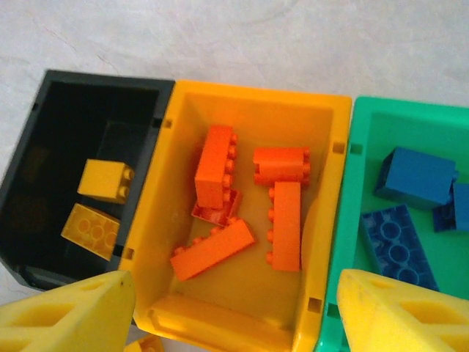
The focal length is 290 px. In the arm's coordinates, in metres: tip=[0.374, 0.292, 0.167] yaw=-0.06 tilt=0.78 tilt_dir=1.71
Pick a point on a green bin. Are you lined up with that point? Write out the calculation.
Green bin: at (410, 117)
Where the gripper would land, going straight down: (271, 273)
Gap right in the image ≈ 0.091 m
Gap up in the image ≈ 0.087 m
Image right, in the arm's axes = (cos(yaw), sin(yaw)) = (cos(-0.06), sin(-0.06)) = (0.998, -0.060)
Image up, in the arm's axes = (-sin(yaw), cos(yaw)) = (0.060, 0.998)
Move = gap right × image right + gap up × image up = 0.091 × (0.998, -0.060) + 0.087 × (0.060, 0.998) = (0.096, 0.081) m
Target = tip + move = (0.374, 0.292) + (0.096, 0.081) = (0.470, 0.373) m
Distance to move = √(0.096² + 0.081²) = 0.126 m
Lined up (within 0.02 m)? 0.126 ≥ 0.02, so no
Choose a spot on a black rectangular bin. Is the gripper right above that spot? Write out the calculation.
Black rectangular bin: at (43, 103)
Where the gripper would land, going straight down: (271, 273)
Gap right in the image ≈ -0.170 m
Gap up in the image ≈ 0.133 m
Image right, in the arm's axes = (cos(yaw), sin(yaw)) = (cos(-0.06), sin(-0.06)) = (0.998, -0.060)
Image up, in the arm's axes = (-sin(yaw), cos(yaw)) = (0.060, 0.998)
Move = gap right × image right + gap up × image up = -0.170 × (0.998, -0.060) + 0.133 × (0.060, 0.998) = (-0.162, 0.143) m
Target = tip + move = (0.374, 0.292) + (-0.162, 0.143) = (0.212, 0.435) m
Distance to move = √((-0.162)² + 0.143²) = 0.216 m
Lined up (within 0.02 m)? 0.216 ≥ 0.02, so no
